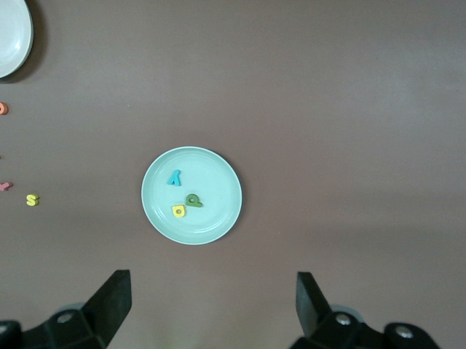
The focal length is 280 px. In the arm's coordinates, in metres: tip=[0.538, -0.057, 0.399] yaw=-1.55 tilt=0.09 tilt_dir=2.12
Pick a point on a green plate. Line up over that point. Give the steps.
Green plate: pixel (219, 182)
Where the gripper would land: (243, 172)
Error right in the picture ~ -0.047 m
Error up in the picture ~ -0.019 m
Picture right, in the arm's axes = (cos(yaw), sin(yaw)) = (cos(-1.55), sin(-1.55)) = (0.021, -1.000)
Picture up, in the arm's axes = (-sin(yaw), cos(yaw)) = (1.000, 0.021)
Move = error right * picture right + error up * picture up = -0.047 * (0.021, -1.000) + (-0.019) * (1.000, 0.021) = (-0.020, 0.047) m
Goal = tip + move = (0.538, -0.057) + (-0.020, 0.047) = (0.518, -0.010) m
Distance to move = sqrt((-0.020)**2 + 0.047**2) = 0.051 m
Already lined up (within 0.02 m)? 0.051 >= 0.02, so no
